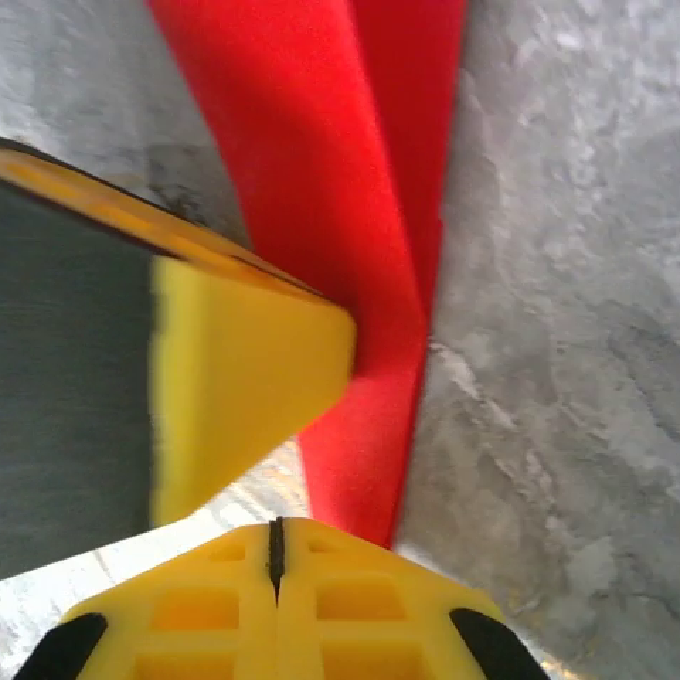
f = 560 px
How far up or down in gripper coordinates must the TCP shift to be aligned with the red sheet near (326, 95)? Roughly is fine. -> Move 3 in up.
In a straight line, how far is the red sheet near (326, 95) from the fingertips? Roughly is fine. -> It's 3 in.
